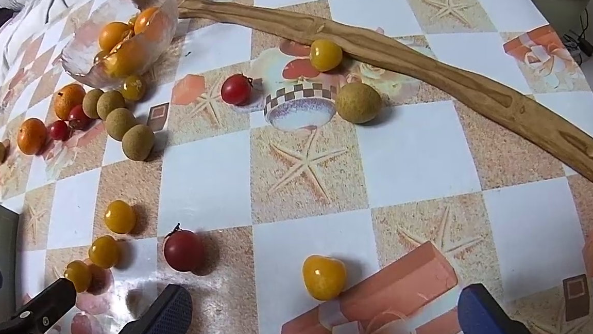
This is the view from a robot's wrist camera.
Could you tell me the width of the yellow fruit at <324, 274> in cm? Leave out the unit.

2.0

Depth reading at the red cherry tomato at <235, 90> in cm? Leave out the unit.

19.4

Can you estimate how far the red cherry tomato at <235, 90> is from the yellow fruit at <324, 274> in cm? Leave out the unit.

13.0

